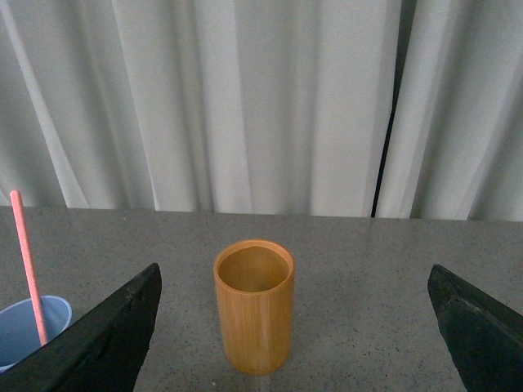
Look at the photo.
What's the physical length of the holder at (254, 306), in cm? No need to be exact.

15 centimeters

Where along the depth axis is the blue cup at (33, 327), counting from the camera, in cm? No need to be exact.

33 centimeters

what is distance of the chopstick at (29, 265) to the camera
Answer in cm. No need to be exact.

31 centimeters

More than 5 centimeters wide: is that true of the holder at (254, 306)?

yes

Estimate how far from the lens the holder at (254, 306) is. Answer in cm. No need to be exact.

30 centimeters

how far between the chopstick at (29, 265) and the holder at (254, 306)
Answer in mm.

223 millimeters

